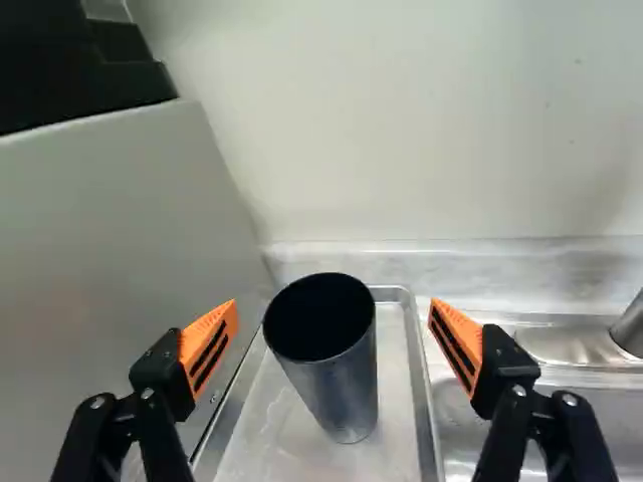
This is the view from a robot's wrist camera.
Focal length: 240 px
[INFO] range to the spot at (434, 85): 25.9cm
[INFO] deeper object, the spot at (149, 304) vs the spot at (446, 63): the spot at (446, 63)
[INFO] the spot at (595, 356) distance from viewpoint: 27.0cm
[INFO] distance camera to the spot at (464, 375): 13.0cm
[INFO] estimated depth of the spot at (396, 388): 28.1cm
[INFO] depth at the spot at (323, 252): 39.4cm
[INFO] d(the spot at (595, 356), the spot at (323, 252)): 36.6cm
